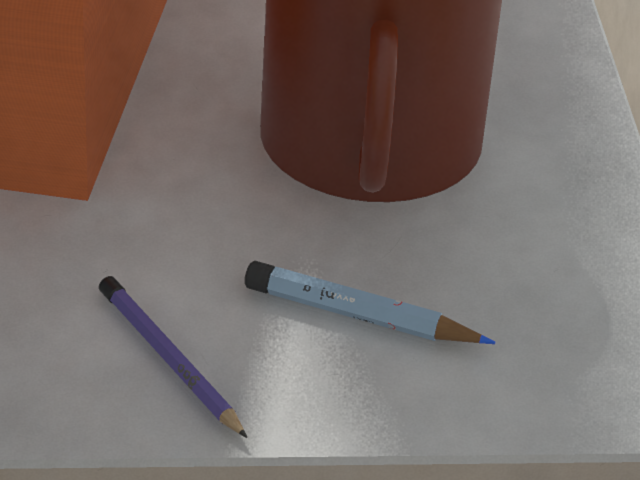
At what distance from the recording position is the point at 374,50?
0.668 m

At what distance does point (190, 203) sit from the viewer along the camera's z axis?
726 mm

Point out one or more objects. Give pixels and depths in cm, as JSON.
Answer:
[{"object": "mug", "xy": [380, 55], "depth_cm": 66.5}]

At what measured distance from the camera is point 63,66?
0.687 meters

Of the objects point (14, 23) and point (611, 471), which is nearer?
point (611, 471)

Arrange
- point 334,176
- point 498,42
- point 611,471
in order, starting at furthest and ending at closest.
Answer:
point 498,42
point 334,176
point 611,471

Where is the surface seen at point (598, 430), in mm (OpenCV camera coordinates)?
(94, 64, 643)

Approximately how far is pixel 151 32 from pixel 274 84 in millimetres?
102

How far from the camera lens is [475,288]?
2.286 ft

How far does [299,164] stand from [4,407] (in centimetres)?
16.4

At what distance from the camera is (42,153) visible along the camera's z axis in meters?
0.713

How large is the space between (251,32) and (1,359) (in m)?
0.227

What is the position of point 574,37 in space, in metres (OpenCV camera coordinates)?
(0.111, -0.089, 0.833)

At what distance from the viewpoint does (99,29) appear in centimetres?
70.3

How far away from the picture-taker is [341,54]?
695 millimetres

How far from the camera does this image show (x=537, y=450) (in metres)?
0.634

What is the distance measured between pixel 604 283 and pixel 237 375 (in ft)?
0.477

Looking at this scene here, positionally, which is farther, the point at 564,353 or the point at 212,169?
the point at 212,169
